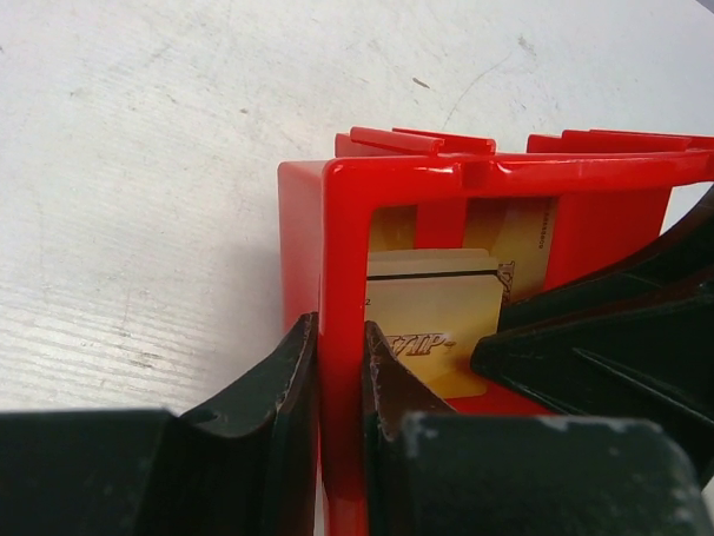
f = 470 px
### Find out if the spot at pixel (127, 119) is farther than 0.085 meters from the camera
yes

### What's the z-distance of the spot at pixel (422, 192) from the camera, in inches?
The spot at pixel (422, 192) sits about 4.0 inches away.

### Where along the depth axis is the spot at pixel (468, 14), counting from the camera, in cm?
Its depth is about 34.8 centimeters.

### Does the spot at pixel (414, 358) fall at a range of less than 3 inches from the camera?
no

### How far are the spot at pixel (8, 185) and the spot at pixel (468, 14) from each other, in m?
Estimated: 0.319 meters.

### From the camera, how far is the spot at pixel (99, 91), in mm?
The depth is 207 millimeters.

